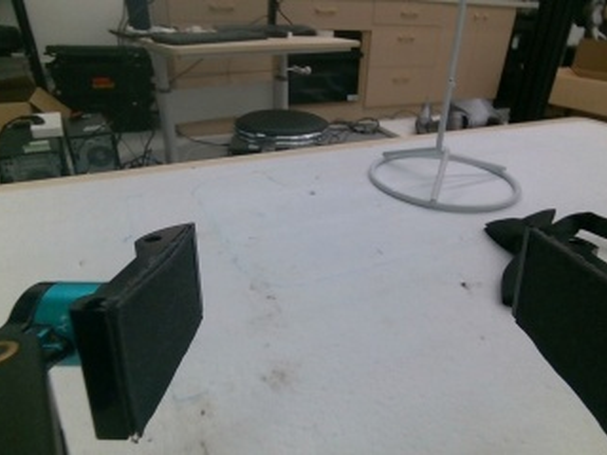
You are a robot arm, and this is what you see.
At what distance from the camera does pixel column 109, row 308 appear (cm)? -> 6 cm
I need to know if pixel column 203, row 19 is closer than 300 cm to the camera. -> yes
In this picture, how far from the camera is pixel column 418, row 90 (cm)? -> 297 cm
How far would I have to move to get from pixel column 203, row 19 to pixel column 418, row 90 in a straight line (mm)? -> 1555 mm
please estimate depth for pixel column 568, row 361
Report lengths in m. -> 0.08 m
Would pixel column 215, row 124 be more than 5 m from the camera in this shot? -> no
